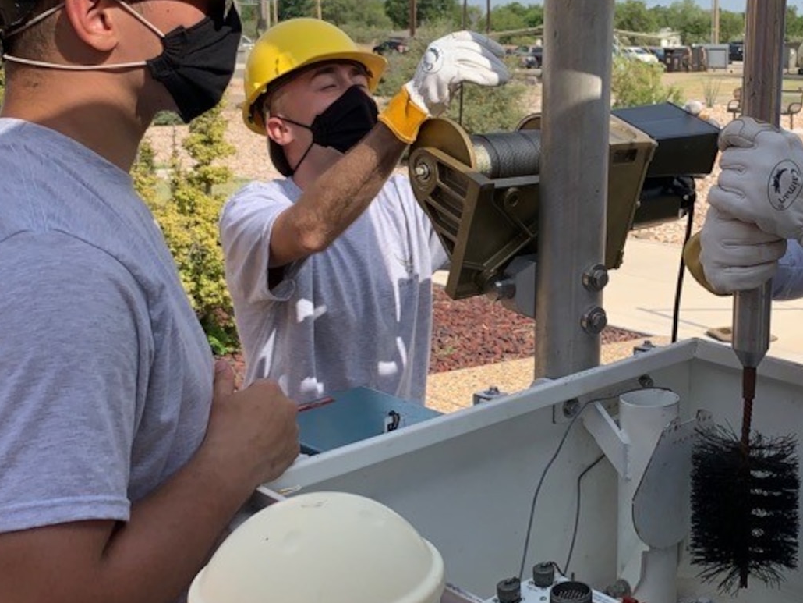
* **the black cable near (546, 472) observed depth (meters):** 1.595
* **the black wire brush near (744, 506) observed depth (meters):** 1.600
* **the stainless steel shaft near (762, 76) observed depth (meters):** 1.552
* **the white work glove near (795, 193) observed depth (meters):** 1.471
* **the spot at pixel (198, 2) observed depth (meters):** 1.450
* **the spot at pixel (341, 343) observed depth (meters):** 2.243
